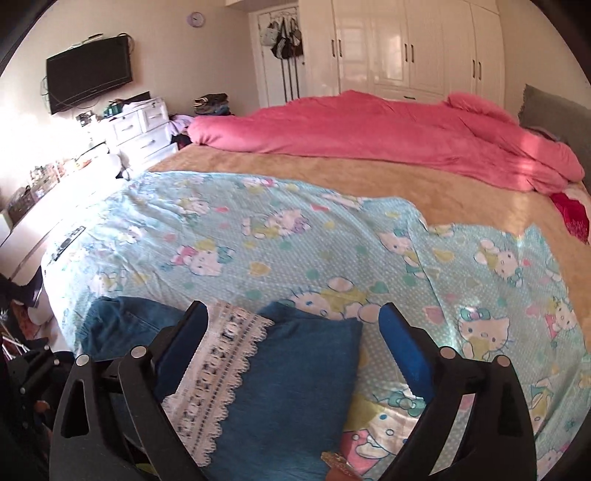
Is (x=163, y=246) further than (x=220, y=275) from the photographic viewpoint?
Yes

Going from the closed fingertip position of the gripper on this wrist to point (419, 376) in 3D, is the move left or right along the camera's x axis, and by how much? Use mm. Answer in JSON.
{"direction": "right", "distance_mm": 46}

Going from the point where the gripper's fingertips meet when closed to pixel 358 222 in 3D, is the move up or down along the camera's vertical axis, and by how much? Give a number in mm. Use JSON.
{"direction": "up", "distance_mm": 74}

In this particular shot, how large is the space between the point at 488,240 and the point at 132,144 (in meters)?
1.895

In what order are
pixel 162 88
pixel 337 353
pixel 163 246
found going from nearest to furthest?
pixel 337 353 → pixel 163 246 → pixel 162 88

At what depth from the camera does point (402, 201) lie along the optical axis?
38.4 centimetres

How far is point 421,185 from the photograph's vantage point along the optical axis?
1.634 ft

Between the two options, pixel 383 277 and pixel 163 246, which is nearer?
pixel 383 277

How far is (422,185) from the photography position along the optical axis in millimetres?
501

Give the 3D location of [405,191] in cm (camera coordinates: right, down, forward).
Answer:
(26.2, -12.1, 47.8)

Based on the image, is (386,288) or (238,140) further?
(238,140)

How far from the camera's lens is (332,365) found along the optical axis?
0.202m

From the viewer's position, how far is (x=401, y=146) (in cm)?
59.5

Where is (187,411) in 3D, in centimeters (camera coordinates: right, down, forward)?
(-10.5, 16.6, 16.0)

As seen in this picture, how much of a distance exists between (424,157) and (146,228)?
795mm

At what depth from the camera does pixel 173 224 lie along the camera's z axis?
0.444 meters

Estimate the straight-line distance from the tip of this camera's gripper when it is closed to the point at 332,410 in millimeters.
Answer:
127

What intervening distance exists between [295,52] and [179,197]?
10.071ft

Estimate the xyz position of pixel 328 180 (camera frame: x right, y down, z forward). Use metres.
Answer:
(0.085, -0.151, 0.532)

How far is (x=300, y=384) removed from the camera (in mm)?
189

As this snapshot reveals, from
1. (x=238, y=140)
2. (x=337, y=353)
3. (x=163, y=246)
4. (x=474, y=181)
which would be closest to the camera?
(x=337, y=353)

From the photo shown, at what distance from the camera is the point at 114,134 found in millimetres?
1044

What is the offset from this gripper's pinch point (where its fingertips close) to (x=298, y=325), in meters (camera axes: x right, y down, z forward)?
(0.004, 0.055, 0.112)

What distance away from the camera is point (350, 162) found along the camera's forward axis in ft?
2.044

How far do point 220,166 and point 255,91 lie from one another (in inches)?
118.91

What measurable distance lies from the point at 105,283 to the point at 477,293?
62.9cm

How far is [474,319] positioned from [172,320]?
39.5 cm
